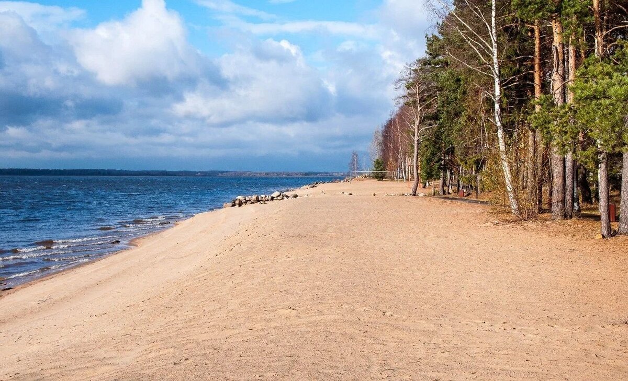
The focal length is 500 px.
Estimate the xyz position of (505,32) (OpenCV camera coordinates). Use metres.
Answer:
(8.32, -6.90, 21.73)

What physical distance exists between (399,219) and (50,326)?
1278cm

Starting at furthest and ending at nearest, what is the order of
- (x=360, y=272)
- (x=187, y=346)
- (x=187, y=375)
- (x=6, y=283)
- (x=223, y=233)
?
(x=223, y=233) → (x=6, y=283) → (x=360, y=272) → (x=187, y=346) → (x=187, y=375)

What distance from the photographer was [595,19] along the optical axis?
13.9 m

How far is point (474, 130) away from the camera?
2950 centimetres

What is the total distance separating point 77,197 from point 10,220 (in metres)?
29.0

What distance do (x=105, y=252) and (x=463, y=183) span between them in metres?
28.9

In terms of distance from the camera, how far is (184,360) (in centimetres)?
578

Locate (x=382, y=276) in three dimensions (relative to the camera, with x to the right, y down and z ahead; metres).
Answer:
(1.33, 1.67, 9.69)

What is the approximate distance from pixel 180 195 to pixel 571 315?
6783cm

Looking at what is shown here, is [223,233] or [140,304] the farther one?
[223,233]

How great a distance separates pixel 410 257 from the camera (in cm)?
1173

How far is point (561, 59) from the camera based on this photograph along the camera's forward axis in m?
15.9

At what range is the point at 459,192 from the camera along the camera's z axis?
117 ft

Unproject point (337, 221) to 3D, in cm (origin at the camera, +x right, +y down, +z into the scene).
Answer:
(87, 112, 1819)

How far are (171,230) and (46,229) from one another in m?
8.77

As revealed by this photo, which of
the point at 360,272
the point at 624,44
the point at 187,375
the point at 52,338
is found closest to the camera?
the point at 187,375

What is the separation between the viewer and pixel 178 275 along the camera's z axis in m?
12.2

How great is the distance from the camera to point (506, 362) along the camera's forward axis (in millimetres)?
5637

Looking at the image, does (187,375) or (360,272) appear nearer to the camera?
(187,375)

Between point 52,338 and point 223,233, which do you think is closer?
point 52,338

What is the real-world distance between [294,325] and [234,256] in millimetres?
5970

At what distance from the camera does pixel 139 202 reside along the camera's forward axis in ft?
176
